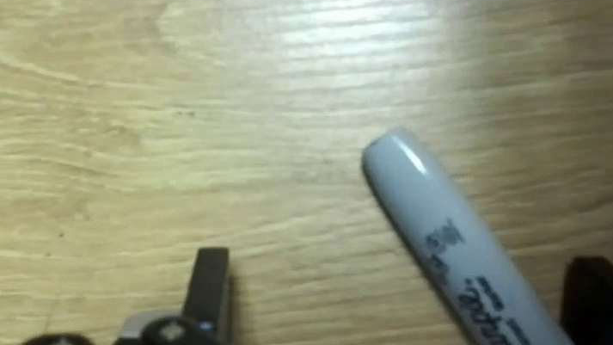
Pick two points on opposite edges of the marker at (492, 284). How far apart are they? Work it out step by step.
Real size ~ 1.9 cm
Edges: (452, 314), (516, 267)
Size in pixels = sqrt((516 - 452)**2 + (314 - 267)**2) = 79 px
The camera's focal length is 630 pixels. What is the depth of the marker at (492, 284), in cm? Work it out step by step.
Distance from the camera = focal length * real size / size in pixels = 630 * 1.9 / 79 = 15.2 cm
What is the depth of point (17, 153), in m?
0.178
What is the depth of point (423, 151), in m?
0.158
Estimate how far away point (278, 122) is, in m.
0.169
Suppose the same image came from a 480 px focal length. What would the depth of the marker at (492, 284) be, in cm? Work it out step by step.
Distance from the camera = focal length * real size / size in pixels = 480 * 1.9 / 79 = 11.5 cm
